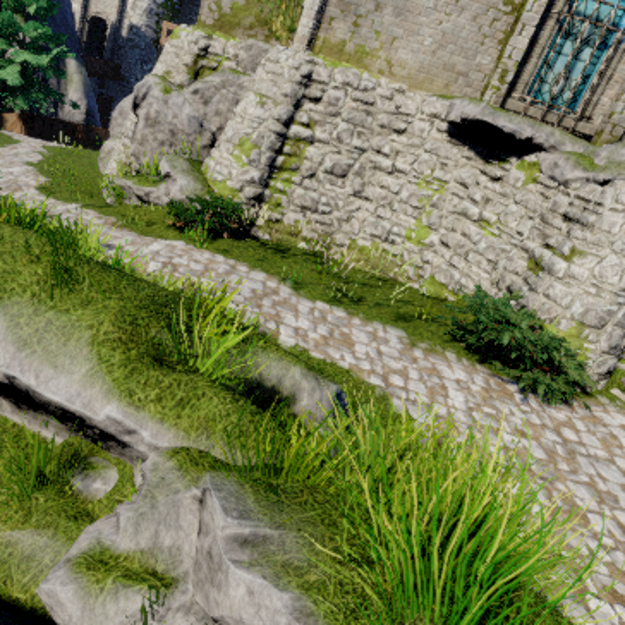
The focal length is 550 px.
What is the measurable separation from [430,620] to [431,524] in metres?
0.47

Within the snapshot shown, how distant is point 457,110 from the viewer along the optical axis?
45.0ft

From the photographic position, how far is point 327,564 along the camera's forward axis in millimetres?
3063

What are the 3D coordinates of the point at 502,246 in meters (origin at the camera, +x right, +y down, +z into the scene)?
(4.02, -1.39, 13.13)

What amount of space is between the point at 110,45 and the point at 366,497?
5047cm

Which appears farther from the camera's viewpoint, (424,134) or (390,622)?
(424,134)

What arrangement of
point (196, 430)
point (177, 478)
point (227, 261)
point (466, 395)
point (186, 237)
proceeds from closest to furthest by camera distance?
point (177, 478) < point (196, 430) < point (466, 395) < point (227, 261) < point (186, 237)

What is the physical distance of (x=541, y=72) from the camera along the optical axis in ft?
48.3

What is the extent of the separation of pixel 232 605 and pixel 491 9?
49.5 ft

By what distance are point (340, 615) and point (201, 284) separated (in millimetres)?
7162

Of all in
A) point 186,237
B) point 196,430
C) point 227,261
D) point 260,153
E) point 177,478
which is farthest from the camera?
point 260,153

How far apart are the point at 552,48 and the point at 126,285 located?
44.0ft

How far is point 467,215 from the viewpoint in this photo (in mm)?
13938

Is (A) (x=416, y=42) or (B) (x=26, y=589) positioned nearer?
(B) (x=26, y=589)

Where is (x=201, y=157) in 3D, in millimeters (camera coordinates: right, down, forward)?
(-3237, -4369, 15635)

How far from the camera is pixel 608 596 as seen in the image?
6004mm

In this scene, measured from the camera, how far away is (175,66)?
16.2 meters

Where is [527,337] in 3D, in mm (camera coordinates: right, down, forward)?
(3547, 476, 10111)

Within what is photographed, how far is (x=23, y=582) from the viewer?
3.91 m

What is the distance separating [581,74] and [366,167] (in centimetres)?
525

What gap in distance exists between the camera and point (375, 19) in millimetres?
14337

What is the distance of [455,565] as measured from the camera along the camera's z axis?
10.2ft
